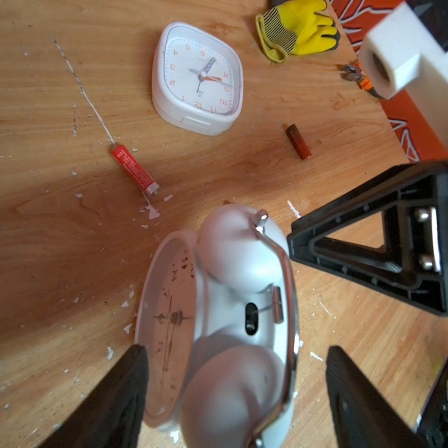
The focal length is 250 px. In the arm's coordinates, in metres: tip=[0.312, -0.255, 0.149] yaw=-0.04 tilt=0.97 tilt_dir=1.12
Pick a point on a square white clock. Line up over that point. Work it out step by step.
Square white clock: at (198, 77)
Going straight down, the gripper lands at: (161, 342)
Error right in the image ≈ 0.002 m
Error up in the image ≈ 0.234 m
Image right, in the arm's axes = (cos(yaw), sin(yaw)) = (cos(-0.04), sin(-0.04)) = (0.999, -0.040)
Image up, in the arm's axes = (-sin(yaw), cos(yaw)) = (0.040, 0.999)
Move = error right × image right + error up × image up = 0.002 × (0.999, -0.040) + 0.234 × (0.040, 0.999) = (0.011, 0.234) m
Goal = tip + move = (0.312, -0.255) + (0.011, 0.234) = (0.323, -0.021) m
Distance to move = √(0.011² + 0.234²) = 0.234 m
Lined up to begin with (within 0.02 m)? 0.234 ≥ 0.02, so no
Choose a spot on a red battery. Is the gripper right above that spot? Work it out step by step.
Red battery: at (135, 170)
Going straight down, the gripper lands at: (161, 342)
Error right in the image ≈ -0.041 m
Error up in the image ≈ 0.130 m
Image right, in the arm's axes = (cos(yaw), sin(yaw)) = (cos(-0.04), sin(-0.04)) = (0.999, -0.040)
Image up, in the arm's axes = (-sin(yaw), cos(yaw)) = (0.040, 0.999)
Move = error right × image right + error up × image up = -0.041 × (0.999, -0.040) + 0.130 × (0.040, 0.999) = (-0.036, 0.132) m
Goal = tip + move = (0.312, -0.255) + (-0.036, 0.132) = (0.276, -0.123) m
Distance to move = √((-0.036)² + 0.132²) = 0.137 m
Lined up (within 0.02 m)? 0.137 ≥ 0.02, so no
